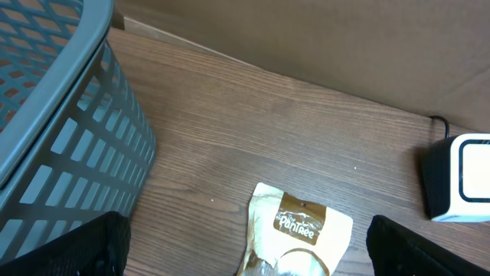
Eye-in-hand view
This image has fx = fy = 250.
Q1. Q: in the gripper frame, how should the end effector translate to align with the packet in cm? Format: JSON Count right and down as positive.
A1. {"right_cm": 7.7, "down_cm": 20.8}

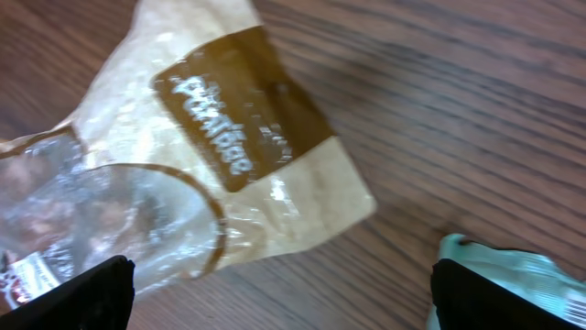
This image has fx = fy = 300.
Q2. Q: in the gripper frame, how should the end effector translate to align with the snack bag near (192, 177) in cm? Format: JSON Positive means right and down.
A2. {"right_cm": -4.9, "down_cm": -0.3}

